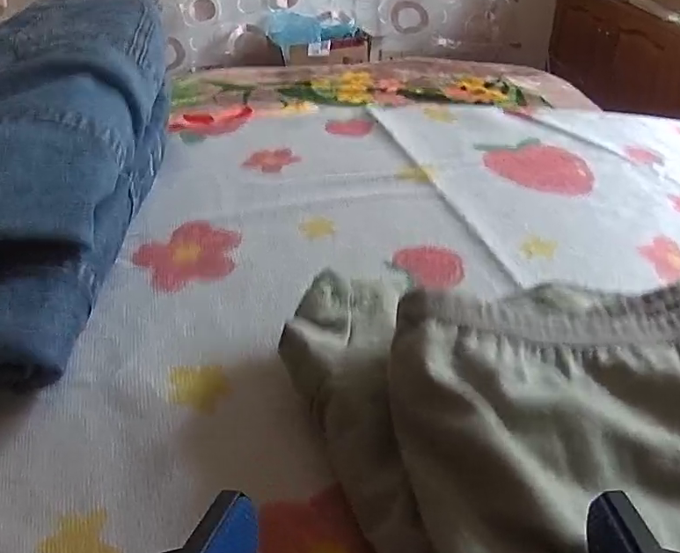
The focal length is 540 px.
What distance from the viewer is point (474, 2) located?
189.1 centimetres

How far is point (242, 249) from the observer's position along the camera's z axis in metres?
0.26

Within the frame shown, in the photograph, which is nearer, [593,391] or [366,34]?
[593,391]

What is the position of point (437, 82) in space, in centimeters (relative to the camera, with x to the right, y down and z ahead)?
(22.1, -47.9, 126.1)

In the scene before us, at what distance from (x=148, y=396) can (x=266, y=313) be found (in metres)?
0.06

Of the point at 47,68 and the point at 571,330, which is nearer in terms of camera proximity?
the point at 571,330

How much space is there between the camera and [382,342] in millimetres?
171

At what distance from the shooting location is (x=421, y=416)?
0.13 meters

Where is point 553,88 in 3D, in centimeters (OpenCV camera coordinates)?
(54.5, -52.2, 132.5)

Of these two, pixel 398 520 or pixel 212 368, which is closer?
pixel 398 520

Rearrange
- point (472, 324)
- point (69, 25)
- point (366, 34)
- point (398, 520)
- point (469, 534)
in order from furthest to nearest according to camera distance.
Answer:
point (366, 34) → point (69, 25) → point (472, 324) → point (398, 520) → point (469, 534)

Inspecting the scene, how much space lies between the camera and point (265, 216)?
0.911 feet

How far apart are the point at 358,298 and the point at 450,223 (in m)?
0.10

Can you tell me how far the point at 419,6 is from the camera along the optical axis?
1.88 m

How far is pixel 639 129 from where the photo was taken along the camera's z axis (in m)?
0.41

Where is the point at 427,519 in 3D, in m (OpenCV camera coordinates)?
(0.020, 0.058, 0.120)

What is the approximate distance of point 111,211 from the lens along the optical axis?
8.64 inches

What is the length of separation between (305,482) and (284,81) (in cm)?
123.0

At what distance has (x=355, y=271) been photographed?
0.786 feet

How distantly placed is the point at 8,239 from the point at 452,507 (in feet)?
0.56

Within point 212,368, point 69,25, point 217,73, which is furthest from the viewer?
point 217,73

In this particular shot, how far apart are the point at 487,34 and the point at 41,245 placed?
7.011ft

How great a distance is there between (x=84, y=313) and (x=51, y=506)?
0.08m
